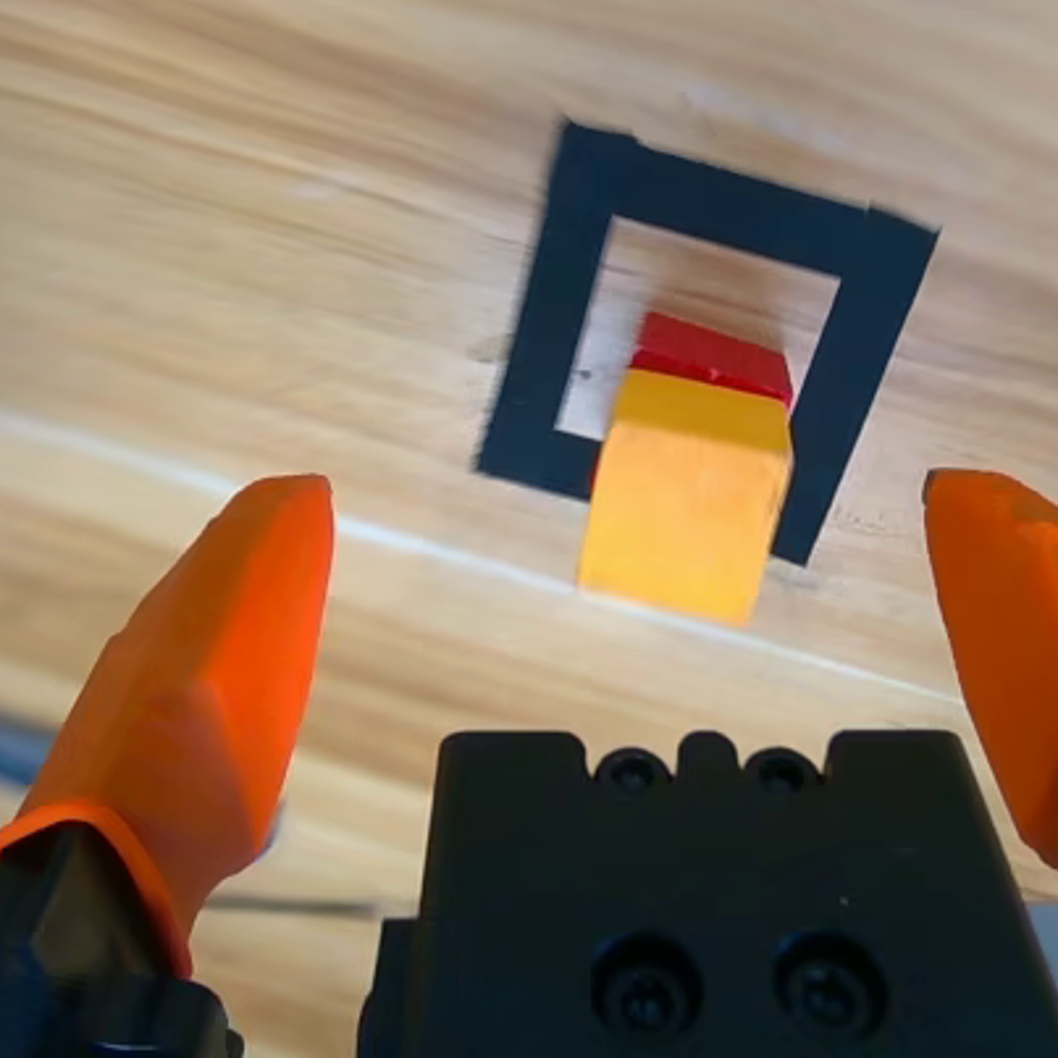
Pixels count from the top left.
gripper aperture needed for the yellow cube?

Just about 3.8 cm.

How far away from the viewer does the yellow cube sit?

I'd say 21.2 cm.

